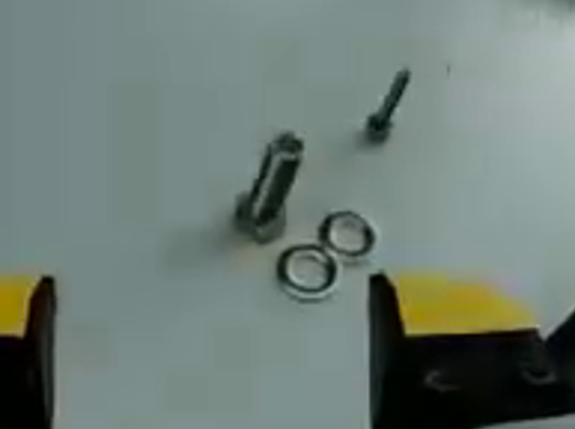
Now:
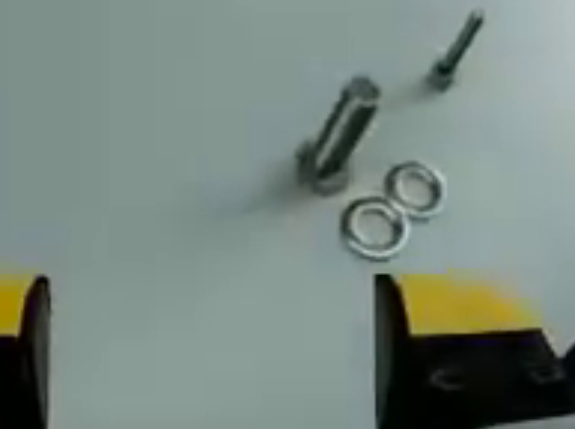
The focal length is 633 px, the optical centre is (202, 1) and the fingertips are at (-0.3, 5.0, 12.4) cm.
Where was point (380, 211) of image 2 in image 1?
[314, 257]
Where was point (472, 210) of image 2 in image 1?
[408, 251]
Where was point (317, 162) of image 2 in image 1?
[253, 211]
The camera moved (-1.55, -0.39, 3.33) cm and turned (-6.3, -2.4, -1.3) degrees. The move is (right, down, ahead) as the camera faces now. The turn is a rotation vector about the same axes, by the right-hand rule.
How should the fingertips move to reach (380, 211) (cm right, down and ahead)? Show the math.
Match in image 1: (314, 257)
Lens distortion: too large to triangulate
Depth ≈ 30.5 cm
Right of the camera ≈ 9.2 cm
Down from the camera ≈ 10.9 cm
From the fingertips = (right, down, depth) − fingertips = (9.2, 10.9, 30.5) − (-0.3, 5.0, 12.4) = (9.5, 5.9, 18.1) cm
Is that point where the fingertips would close? no
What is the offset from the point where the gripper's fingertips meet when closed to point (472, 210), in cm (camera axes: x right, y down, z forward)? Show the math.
Match in image 1: (408, 251)
Lens distortion: too large to triangulate
Depth ≈ 31.2 cm
Right of the camera ≈ 14.8 cm
Down from the camera ≈ 11.5 cm
From the fingertips = (right, down, depth) − fingertips = (14.8, 11.5, 31.2) − (-0.3, 5.0, 12.4) = (15.1, 6.5, 18.8) cm
Is that point where the fingertips would close? no
